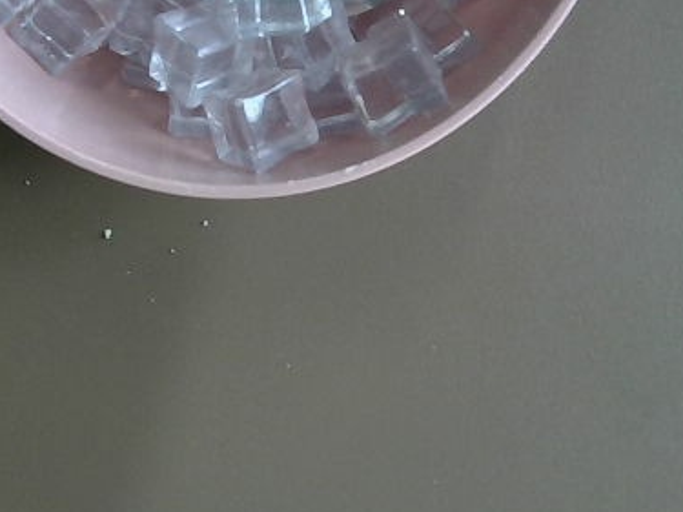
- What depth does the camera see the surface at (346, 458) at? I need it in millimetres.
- 321 millimetres.
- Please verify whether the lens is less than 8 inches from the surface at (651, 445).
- No.
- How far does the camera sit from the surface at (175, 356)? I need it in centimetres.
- 31.4 centimetres.
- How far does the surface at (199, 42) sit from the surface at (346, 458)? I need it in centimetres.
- 17.1 centimetres.
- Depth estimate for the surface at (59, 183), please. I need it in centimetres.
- 30.5 centimetres.
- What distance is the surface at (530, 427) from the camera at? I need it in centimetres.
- 32.0 centimetres.
